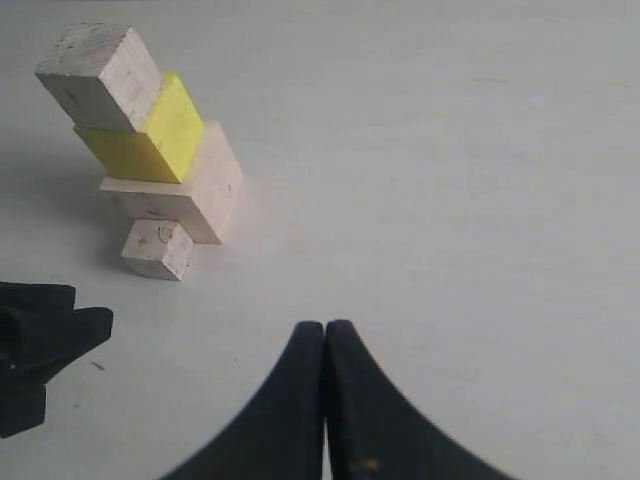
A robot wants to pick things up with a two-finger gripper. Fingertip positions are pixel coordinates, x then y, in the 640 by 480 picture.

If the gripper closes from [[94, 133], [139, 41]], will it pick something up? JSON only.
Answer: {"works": true}

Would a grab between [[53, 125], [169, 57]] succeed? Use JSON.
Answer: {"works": true}

